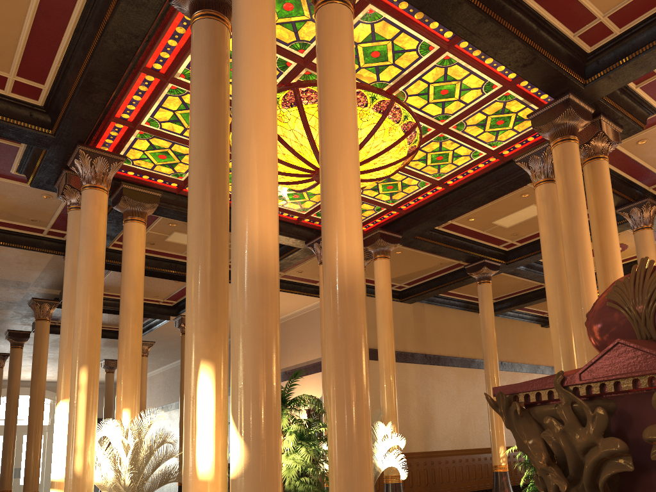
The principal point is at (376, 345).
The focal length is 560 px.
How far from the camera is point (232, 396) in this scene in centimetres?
384

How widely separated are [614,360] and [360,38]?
691 cm

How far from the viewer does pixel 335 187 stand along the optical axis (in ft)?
15.2

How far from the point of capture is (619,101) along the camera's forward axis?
25.9 feet

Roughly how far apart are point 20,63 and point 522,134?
6.96 m

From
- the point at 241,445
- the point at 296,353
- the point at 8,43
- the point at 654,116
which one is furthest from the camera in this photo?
the point at 296,353

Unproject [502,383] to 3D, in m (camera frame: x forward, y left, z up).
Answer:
(19.83, -4.67, -1.36)

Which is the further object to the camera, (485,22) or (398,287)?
(398,287)

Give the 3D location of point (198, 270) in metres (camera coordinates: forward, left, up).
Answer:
(4.61, 1.45, 0.62)

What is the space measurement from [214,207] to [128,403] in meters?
4.99

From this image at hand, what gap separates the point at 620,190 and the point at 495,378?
4.94 meters

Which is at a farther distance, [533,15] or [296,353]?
[296,353]

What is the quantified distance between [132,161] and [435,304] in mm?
10791

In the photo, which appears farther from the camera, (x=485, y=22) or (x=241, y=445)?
(x=485, y=22)

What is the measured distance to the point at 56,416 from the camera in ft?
26.4

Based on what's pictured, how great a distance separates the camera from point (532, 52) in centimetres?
659

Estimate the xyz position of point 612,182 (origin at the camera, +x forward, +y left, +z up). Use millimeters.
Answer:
(10429, -4456, 3040)

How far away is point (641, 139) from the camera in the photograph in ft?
30.3

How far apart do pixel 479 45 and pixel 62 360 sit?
23.1 ft

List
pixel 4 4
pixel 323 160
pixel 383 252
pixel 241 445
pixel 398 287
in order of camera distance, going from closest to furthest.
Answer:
pixel 241 445
pixel 323 160
pixel 4 4
pixel 383 252
pixel 398 287

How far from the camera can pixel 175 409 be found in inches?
1045

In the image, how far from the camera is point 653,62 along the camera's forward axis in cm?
690

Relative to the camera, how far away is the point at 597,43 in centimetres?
694
